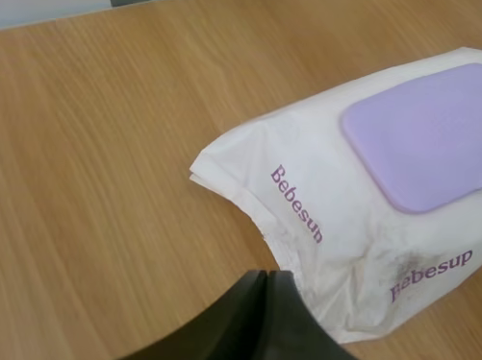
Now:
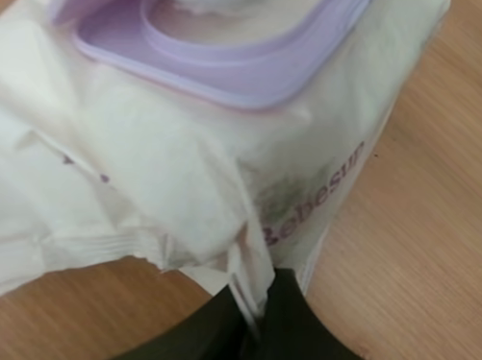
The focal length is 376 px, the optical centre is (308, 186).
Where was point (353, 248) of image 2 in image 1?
[442, 294]
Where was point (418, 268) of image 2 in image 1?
out of view
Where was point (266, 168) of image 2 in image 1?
[398, 243]
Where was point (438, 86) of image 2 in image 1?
out of view
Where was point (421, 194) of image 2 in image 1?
out of view
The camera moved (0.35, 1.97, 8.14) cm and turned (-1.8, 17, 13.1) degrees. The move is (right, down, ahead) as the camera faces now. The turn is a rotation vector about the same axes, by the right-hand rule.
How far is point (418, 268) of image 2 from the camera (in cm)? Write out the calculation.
Match in image 1: out of view, so can't triangulate
Estimated depth ≈ 17.9 cm
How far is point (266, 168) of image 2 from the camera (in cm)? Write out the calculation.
Match in image 1: (398, 243)
Lens distortion: small
Corrected for the turn = (398, 243) rotated by (1.8, -17, -13.1) degrees = (294, 221)
Disparity in y = 221 − 168 = 53 px
Pixels from centre = 221 − 186 = 35 px
Depth = (focal length × move down − pixels from centre × move ahead) / disparity = (376 × 1.97 − 35 × 8.14) / 53 = (740.72 − 284.9) / 53 = 455.82 / 53 = 8.6 cm
